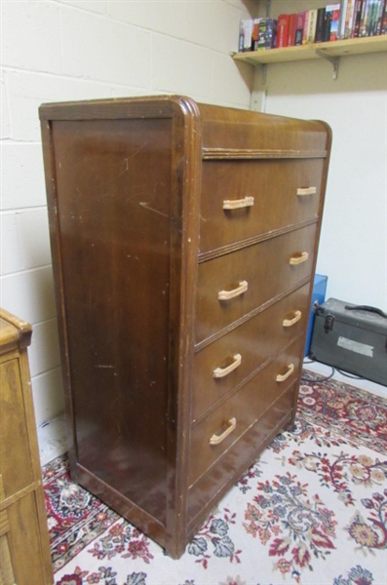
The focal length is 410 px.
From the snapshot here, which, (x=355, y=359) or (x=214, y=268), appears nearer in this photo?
(x=214, y=268)

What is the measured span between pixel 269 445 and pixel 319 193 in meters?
0.98

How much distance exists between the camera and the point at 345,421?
178 centimetres

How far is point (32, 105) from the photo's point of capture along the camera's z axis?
4.35ft

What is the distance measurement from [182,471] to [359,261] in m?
1.58

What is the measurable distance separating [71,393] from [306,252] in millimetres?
915

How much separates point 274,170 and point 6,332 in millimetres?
774

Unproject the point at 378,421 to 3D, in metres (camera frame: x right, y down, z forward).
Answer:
(0.80, 0.56, 1.79)

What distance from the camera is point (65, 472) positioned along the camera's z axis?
1457 mm

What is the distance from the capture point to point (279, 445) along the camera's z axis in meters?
1.64

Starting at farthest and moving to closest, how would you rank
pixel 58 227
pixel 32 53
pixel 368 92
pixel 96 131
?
pixel 368 92 → pixel 32 53 → pixel 58 227 → pixel 96 131

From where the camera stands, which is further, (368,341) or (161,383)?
(368,341)

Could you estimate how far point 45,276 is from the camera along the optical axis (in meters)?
1.50

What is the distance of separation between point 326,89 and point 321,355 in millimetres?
1380

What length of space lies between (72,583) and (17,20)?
160 centimetres

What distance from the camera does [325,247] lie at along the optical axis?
7.52ft

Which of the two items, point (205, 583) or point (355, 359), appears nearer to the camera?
point (205, 583)

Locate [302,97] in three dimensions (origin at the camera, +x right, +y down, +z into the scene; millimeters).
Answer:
(582, -1043, 2197)

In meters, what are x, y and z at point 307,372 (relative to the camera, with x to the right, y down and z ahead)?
(0.59, 0.42, 2.14)

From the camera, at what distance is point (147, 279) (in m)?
0.94

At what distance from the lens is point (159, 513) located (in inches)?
45.4

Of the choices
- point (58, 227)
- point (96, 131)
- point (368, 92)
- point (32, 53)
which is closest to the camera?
point (96, 131)

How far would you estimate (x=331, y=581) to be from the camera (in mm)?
1132
